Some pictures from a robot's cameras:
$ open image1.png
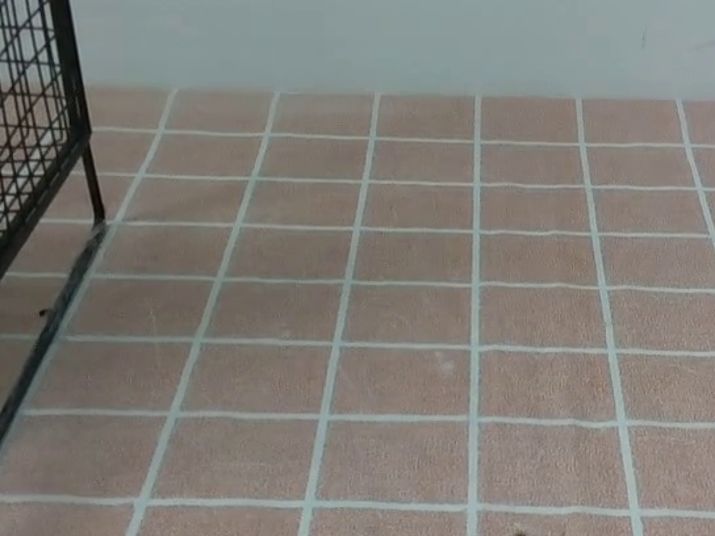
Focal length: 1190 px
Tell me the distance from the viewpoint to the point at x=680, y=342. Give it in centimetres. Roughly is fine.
About 40 centimetres

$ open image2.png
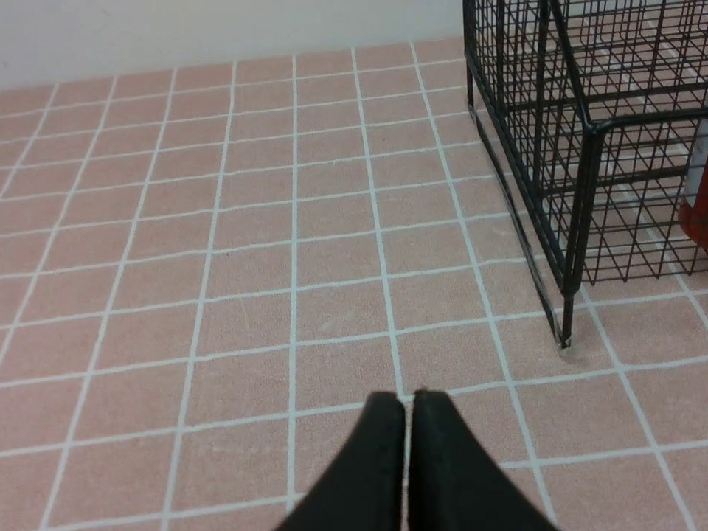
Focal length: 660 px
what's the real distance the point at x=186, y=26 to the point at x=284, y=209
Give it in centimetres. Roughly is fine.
About 23 centimetres

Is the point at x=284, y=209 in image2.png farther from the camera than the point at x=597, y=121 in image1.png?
No

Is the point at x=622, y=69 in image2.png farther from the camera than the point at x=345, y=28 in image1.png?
No

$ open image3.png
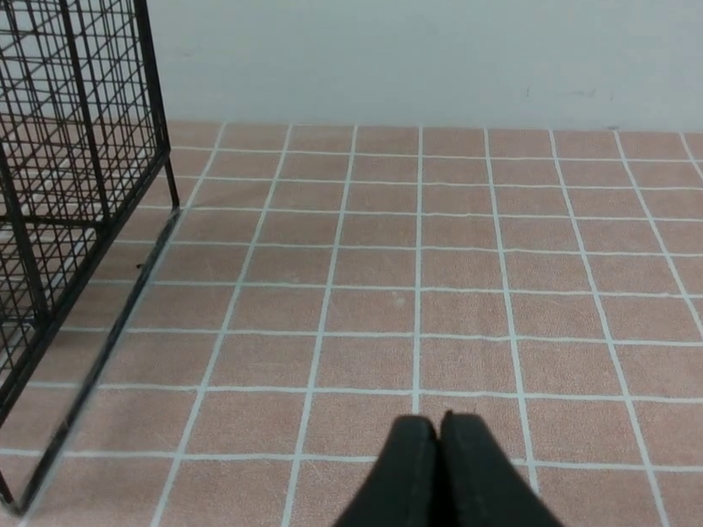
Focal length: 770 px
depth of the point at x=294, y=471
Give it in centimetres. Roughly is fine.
About 30 centimetres

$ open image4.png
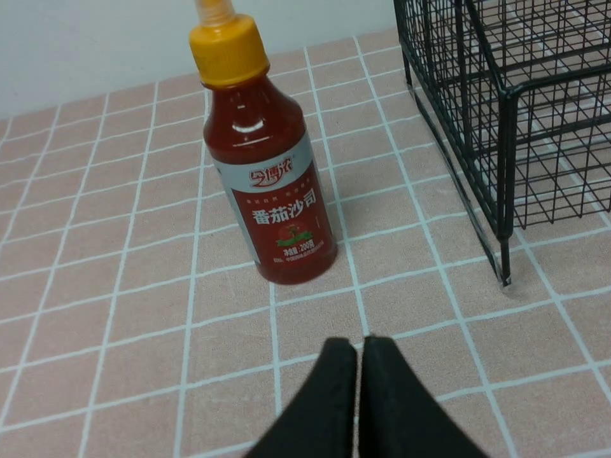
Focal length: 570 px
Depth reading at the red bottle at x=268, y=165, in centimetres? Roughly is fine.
About 27 centimetres

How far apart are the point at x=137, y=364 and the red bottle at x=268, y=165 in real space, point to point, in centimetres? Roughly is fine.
About 13 centimetres

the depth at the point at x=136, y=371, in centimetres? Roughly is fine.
About 31 centimetres

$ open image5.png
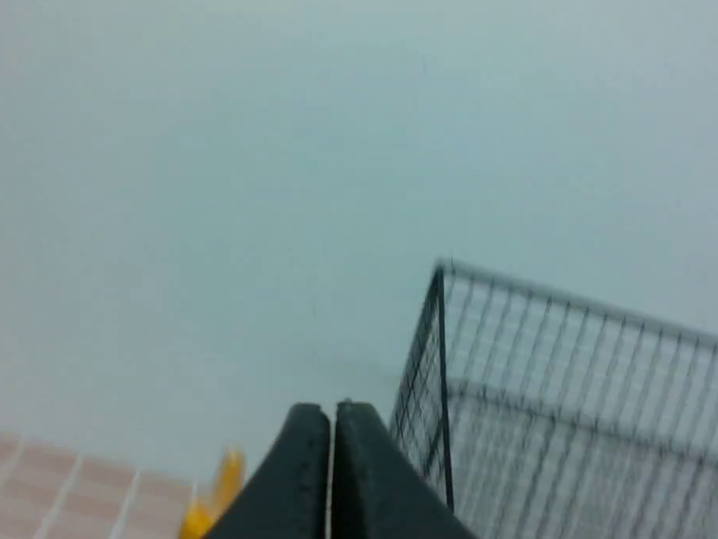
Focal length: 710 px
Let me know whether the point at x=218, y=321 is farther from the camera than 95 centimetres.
No

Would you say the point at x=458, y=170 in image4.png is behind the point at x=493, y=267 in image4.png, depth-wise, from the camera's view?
Yes

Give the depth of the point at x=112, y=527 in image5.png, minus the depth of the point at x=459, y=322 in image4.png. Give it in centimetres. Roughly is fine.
20 centimetres

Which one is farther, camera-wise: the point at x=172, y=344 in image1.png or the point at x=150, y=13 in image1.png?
The point at x=150, y=13 in image1.png

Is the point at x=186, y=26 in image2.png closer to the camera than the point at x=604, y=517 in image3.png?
No

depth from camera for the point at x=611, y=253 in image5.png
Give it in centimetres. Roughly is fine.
About 58 centimetres

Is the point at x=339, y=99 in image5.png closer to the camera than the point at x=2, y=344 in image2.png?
No

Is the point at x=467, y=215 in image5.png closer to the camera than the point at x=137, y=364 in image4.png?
No

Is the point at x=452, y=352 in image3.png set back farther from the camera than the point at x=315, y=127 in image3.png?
No

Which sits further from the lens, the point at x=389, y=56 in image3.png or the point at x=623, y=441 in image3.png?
The point at x=389, y=56 in image3.png

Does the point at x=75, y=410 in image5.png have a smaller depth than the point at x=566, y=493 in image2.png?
No

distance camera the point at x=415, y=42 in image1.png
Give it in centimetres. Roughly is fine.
About 56 centimetres

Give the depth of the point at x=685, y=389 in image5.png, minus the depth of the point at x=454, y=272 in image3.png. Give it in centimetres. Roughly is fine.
20 centimetres

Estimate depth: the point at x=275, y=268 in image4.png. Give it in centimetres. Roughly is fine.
About 32 centimetres

